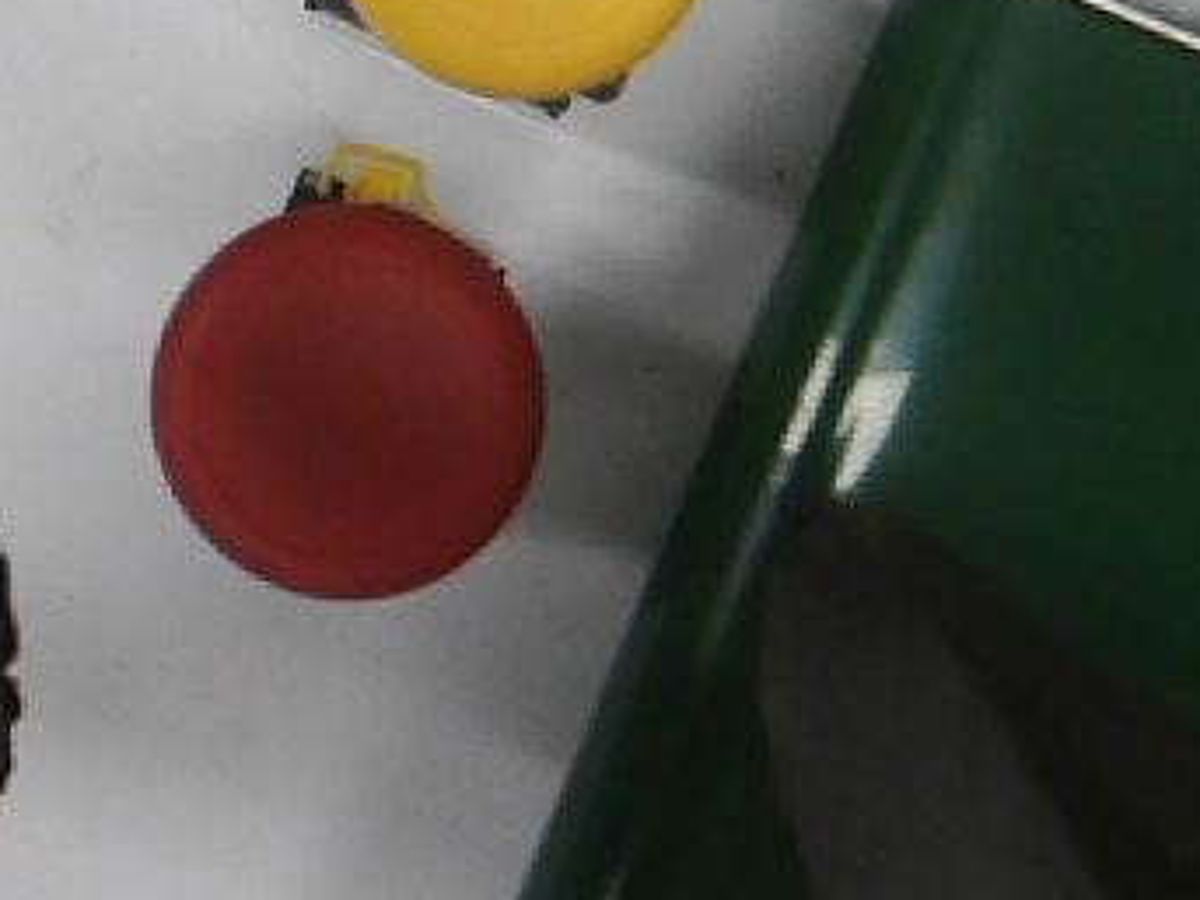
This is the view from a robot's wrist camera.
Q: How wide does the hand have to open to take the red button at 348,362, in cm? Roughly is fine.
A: approximately 4 centimeters
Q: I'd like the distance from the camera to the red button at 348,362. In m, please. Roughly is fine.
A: approximately 0.17 meters
